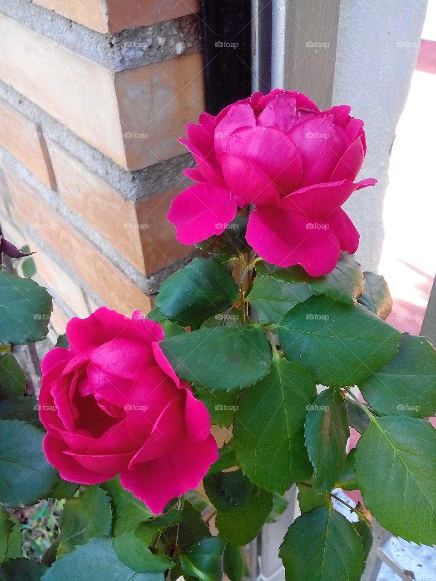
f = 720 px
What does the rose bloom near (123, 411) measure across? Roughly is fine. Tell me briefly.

Probably around 8 cm.

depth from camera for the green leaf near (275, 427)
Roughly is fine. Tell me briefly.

About 32 cm.

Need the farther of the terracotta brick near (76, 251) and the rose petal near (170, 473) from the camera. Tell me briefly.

Farther: the terracotta brick

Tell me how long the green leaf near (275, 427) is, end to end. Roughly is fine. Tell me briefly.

Somewhere around 6 cm.

